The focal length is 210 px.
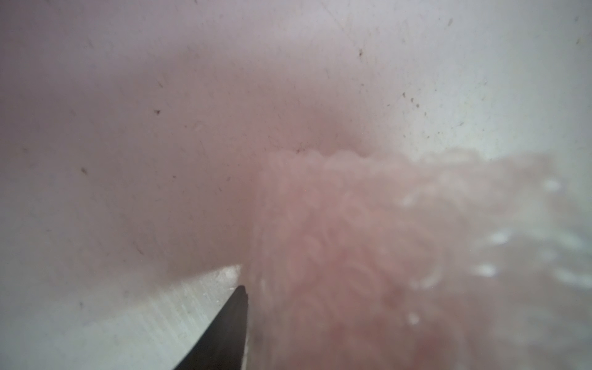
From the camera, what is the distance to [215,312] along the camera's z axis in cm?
11.1

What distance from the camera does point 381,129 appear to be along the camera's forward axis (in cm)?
10.8

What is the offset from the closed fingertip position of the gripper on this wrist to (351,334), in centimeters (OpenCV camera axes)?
(2.9, 2.3, 1.2)

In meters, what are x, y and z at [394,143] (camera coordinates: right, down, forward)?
(0.053, -0.020, 0.112)

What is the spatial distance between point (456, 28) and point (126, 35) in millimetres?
149

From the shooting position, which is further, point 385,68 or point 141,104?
point 385,68

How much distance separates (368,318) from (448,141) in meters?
0.10

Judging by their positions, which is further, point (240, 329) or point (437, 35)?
point (437, 35)

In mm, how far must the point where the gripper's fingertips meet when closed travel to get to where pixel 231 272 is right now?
37

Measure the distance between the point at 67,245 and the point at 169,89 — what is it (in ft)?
0.24

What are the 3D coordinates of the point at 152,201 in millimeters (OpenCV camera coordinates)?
(-62, 8, 88)

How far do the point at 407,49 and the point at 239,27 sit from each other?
8.0cm

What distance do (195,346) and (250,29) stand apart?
4.18 inches

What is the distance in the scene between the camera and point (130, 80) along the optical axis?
76 millimetres

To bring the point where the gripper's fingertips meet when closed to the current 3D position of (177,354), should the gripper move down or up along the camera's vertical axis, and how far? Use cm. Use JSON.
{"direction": "down", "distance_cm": 3.6}

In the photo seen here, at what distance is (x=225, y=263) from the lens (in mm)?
106

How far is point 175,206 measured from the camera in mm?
92

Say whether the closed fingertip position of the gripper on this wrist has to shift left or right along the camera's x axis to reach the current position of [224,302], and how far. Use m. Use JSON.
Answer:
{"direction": "left", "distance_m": 0.039}

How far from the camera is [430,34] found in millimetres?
104

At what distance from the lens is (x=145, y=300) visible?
3.89 inches

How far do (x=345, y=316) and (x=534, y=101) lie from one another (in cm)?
17.2

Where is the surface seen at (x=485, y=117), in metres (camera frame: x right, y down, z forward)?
(0.114, -0.036, 0.124)

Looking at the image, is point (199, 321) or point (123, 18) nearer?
point (123, 18)

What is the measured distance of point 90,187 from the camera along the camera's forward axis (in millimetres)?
81

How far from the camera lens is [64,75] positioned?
0.07 m
